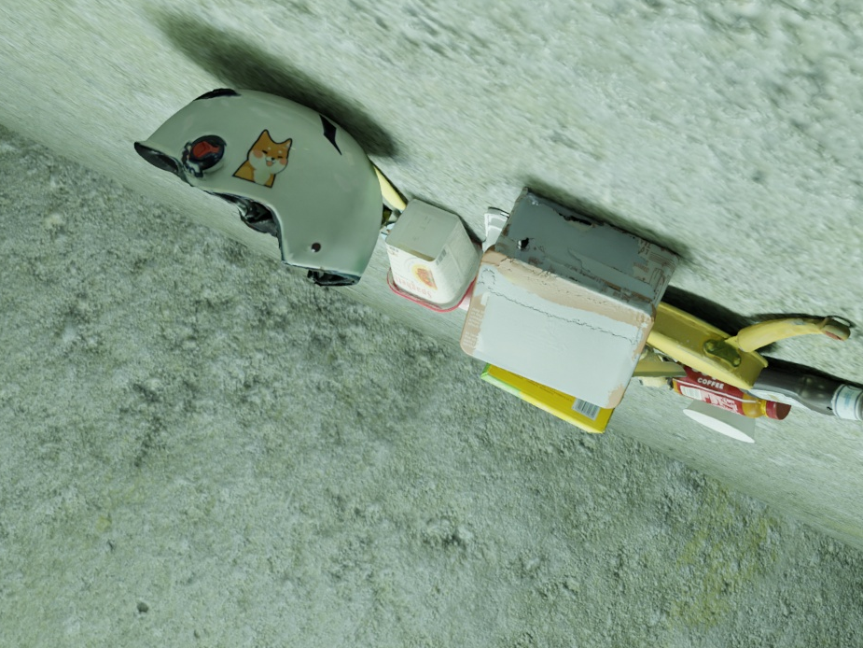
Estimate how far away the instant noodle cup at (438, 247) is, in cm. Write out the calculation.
Edge pixels: (389, 232), (474, 278)
Real size ≈ 13.0 cm
Apparent size = sqrt((474 - 389)^2 + (278 - 232)^2) = 97 px
Focal length ≈ 860 px
Distance = focal length * real size / apparent size = 860 * 13.0 / 97 = 115.3 cm
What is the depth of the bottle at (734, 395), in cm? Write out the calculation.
Edge pixels: (673, 378), (782, 419)
Real size ≈ 16.4 cm
Apparent size = sqrt((782 - 673)^2 + (419 - 378)^2) = 116 px
Distance = focal length * real size / apparent size = 860 * 16.4 / 116 = 121.6 cm
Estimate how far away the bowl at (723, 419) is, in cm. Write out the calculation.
Edge pixels: (683, 409), (754, 433)
Real size ≈ 11.7 cm
Apparent size = sqrt((754 - 683)^2 + (433 - 409)^2) = 75 px
Distance = focal length * real size / apparent size = 860 * 11.7 / 75 = 134.2 cm
